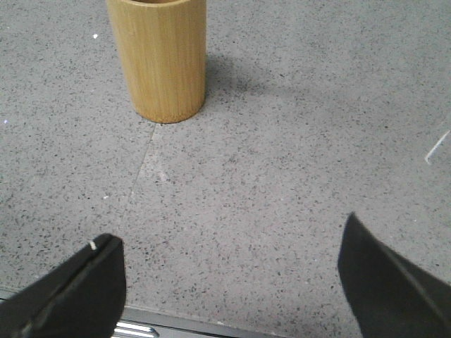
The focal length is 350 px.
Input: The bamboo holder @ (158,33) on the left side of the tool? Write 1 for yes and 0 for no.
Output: 1
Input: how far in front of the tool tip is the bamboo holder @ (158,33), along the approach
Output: That'd be 186 mm.
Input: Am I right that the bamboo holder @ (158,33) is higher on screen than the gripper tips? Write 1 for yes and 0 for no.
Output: 1.
